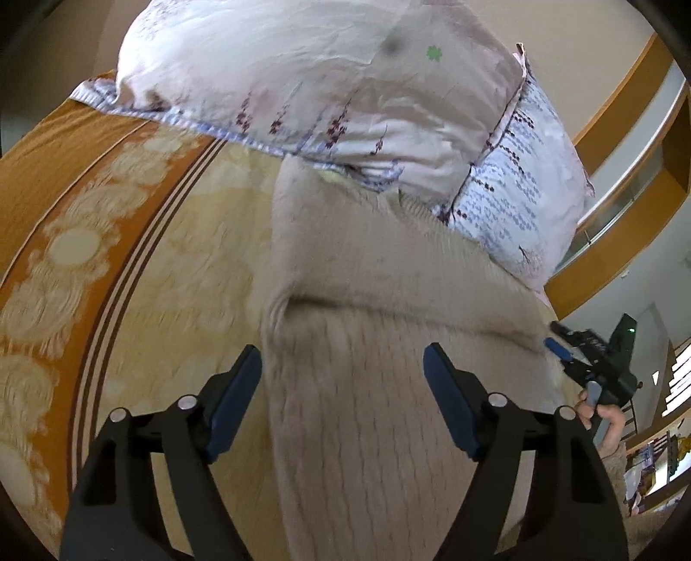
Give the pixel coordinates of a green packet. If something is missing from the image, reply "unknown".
unknown

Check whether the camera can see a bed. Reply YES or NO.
YES

